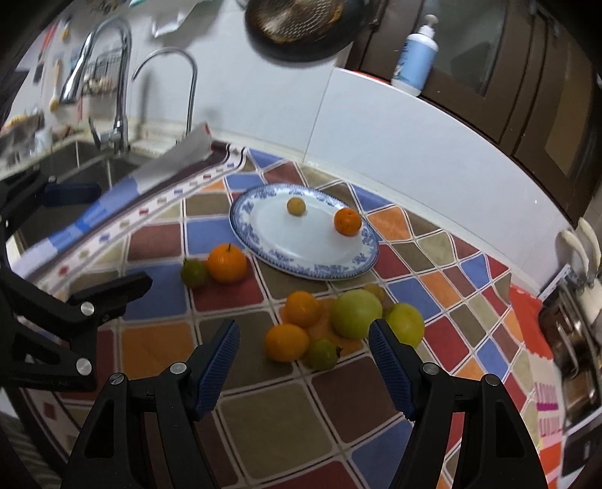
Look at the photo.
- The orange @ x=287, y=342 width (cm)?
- 4 cm.
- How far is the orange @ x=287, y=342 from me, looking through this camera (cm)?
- 17 cm.
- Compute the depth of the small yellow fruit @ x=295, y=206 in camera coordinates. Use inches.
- 13 in.
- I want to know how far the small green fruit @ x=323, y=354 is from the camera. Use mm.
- 175 mm.
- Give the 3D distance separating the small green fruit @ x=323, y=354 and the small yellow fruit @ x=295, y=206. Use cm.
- 23 cm.
